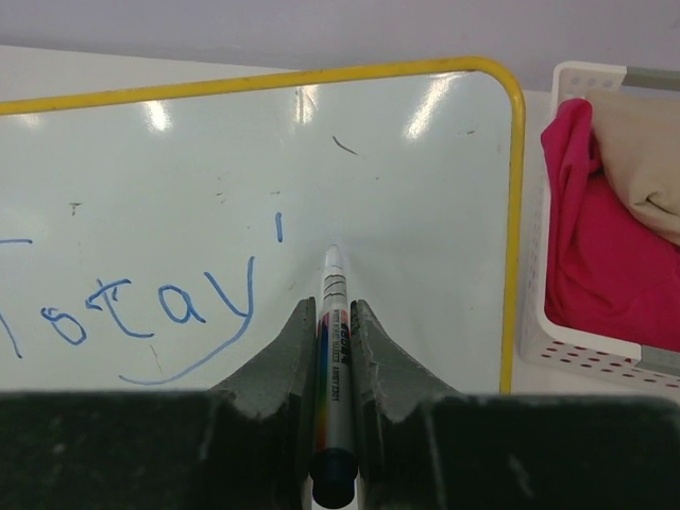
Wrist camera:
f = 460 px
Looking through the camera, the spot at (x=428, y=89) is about 20 centimetres away.
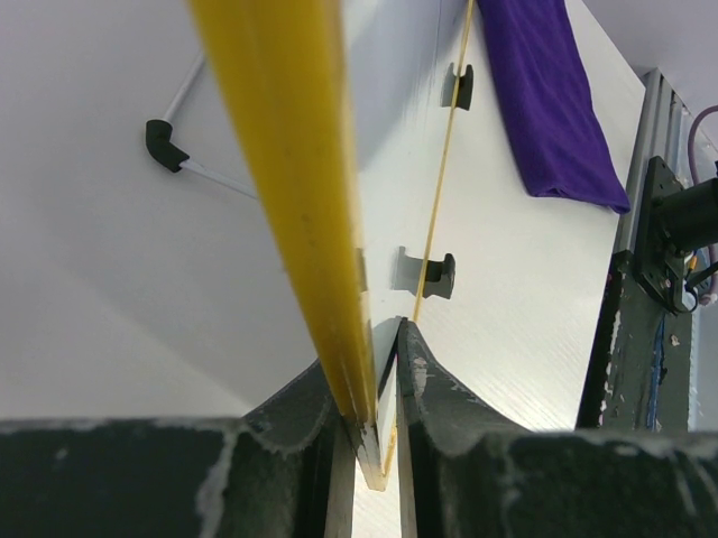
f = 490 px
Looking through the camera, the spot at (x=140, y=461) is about 3 centimetres away.
